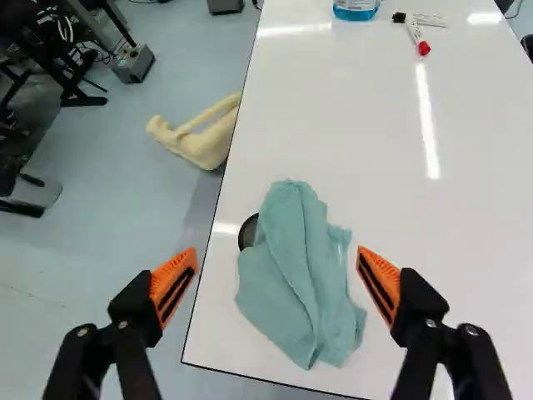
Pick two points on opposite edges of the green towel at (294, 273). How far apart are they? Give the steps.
True span ≈ 24.2 cm
Opposite edges: (278, 182), (311, 366)
Apparent span = √((311 - 278)² + (366 - 182)²) = 187 px
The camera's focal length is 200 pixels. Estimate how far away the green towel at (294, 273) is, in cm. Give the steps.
Distance from the camera = focal length · true span / apparent span = 200 · 24.2 / 187 = 25.9 cm
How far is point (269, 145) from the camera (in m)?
0.38
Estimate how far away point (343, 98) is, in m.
0.40
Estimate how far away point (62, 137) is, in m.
1.73
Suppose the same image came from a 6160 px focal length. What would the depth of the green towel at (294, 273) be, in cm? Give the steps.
Distance from the camera = focal length · true span / apparent span = 6160 · 24.2 / 187 = 797.2 cm
